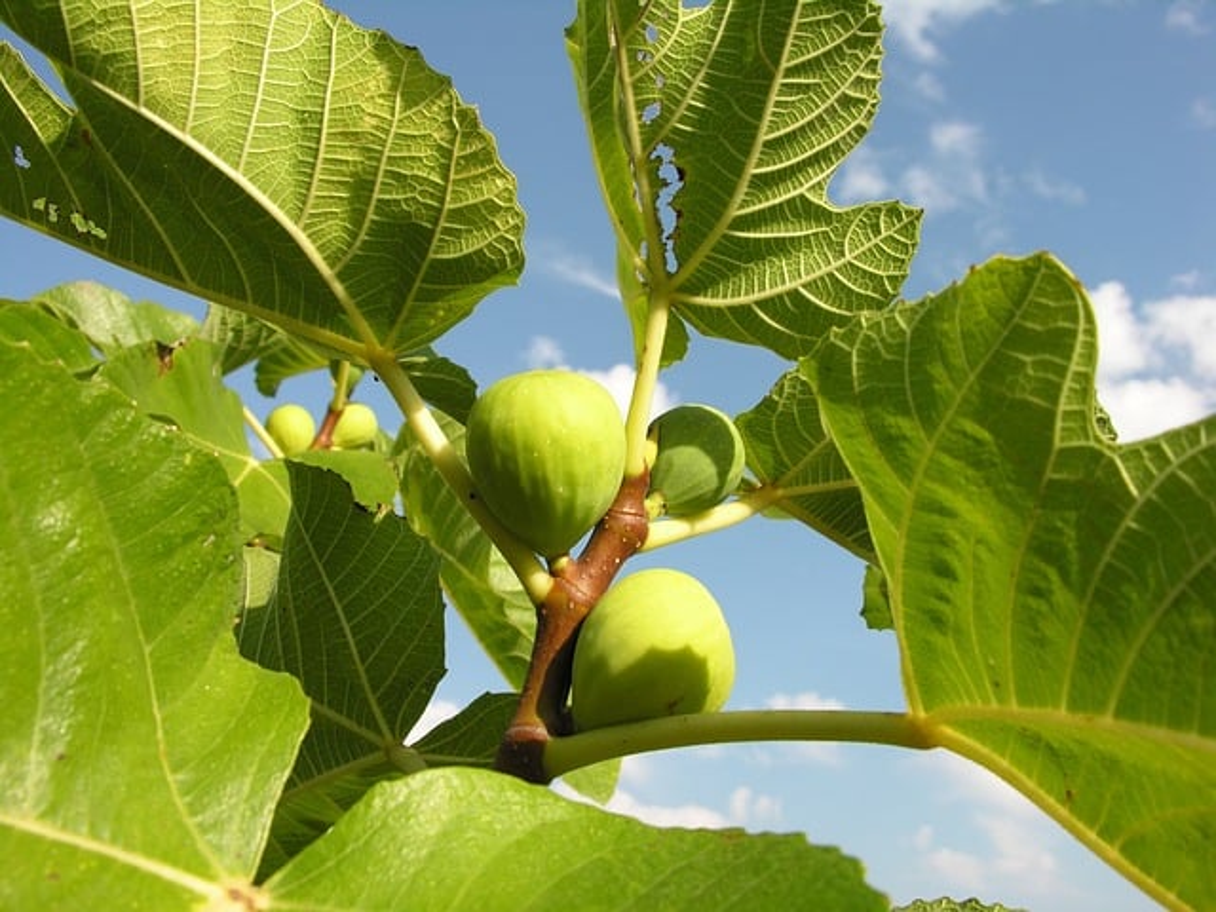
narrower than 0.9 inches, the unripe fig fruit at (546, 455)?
No.
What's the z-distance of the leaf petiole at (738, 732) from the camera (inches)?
17.5 inches.
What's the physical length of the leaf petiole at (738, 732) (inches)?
3.4 inches.
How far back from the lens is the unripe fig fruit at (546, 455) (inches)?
18.4 inches.
